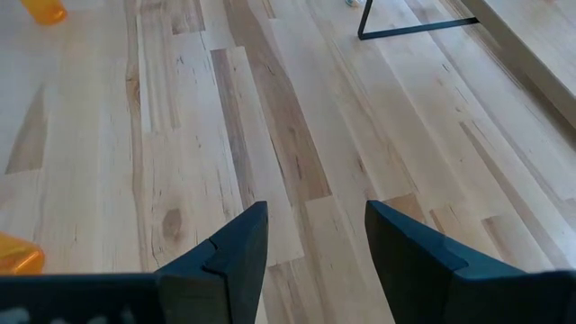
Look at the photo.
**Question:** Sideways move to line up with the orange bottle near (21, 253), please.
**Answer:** left 0.228 m

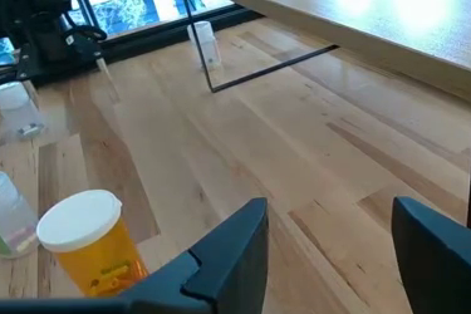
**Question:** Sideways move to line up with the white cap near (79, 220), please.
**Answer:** left 0.135 m

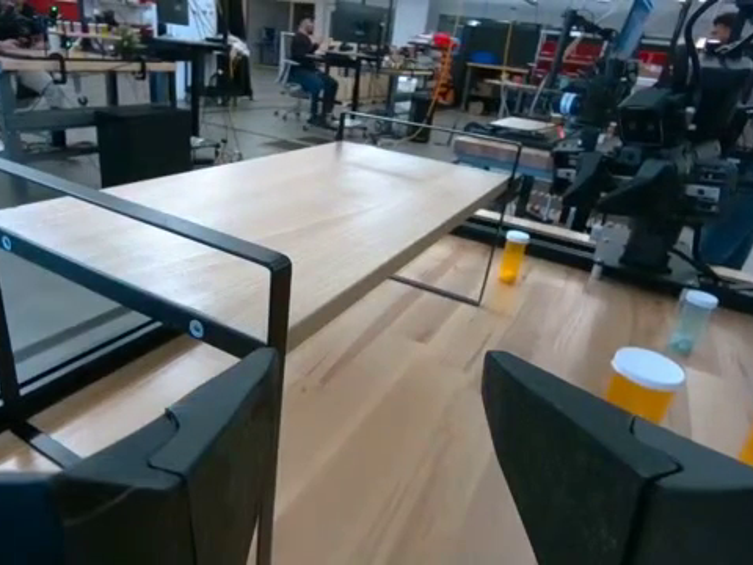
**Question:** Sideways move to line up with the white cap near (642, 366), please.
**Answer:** right 0.200 m

